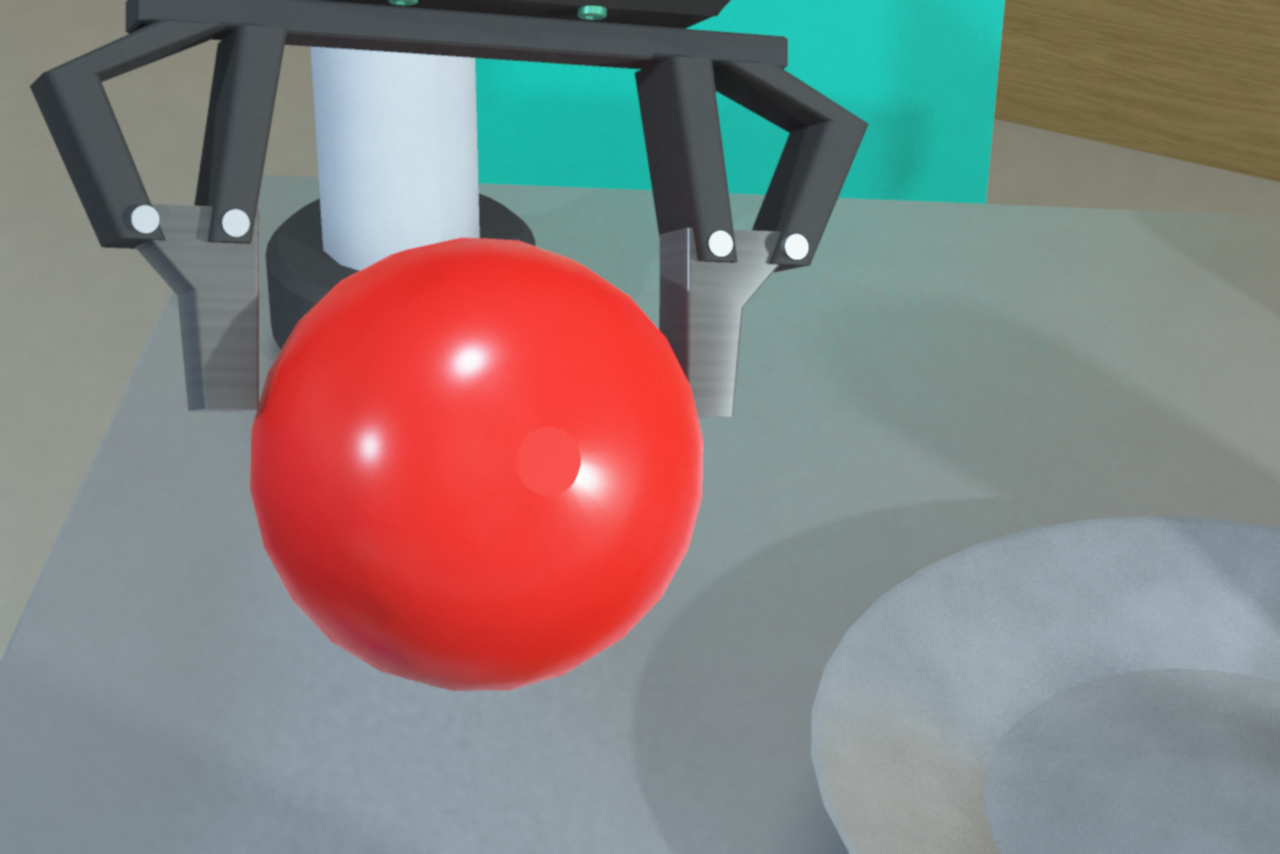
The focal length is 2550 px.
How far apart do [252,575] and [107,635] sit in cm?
4.8

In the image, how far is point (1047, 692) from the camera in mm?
697

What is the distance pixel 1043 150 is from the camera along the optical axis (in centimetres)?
311.4

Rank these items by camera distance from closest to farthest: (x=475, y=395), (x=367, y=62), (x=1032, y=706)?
(x=475, y=395) < (x=1032, y=706) < (x=367, y=62)

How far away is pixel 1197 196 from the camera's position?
3.014 metres

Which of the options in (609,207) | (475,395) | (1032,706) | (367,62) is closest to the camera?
(475,395)

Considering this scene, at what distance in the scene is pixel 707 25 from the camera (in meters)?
2.040

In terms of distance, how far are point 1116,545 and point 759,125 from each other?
1.384m

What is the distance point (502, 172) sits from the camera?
2122 millimetres

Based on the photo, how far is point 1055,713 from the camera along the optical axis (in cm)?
69.0

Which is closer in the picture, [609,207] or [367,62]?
[367,62]

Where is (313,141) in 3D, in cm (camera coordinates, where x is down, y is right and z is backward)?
(-34.8, -39.8, -311.4)

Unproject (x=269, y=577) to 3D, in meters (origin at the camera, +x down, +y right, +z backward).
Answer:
(0.044, -0.108, -0.747)

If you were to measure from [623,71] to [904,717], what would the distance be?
56.80 inches

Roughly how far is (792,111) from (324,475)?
11.8 cm

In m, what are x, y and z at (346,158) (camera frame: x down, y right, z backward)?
(-0.085, -0.093, -0.812)

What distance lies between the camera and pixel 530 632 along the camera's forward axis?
41.8cm

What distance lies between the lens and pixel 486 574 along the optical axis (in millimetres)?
409

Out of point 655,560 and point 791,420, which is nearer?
point 655,560

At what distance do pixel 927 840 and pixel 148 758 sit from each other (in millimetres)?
207

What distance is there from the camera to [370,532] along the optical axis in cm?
40.9

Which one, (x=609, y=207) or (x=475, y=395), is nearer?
(x=475, y=395)

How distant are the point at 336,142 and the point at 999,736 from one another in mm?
289
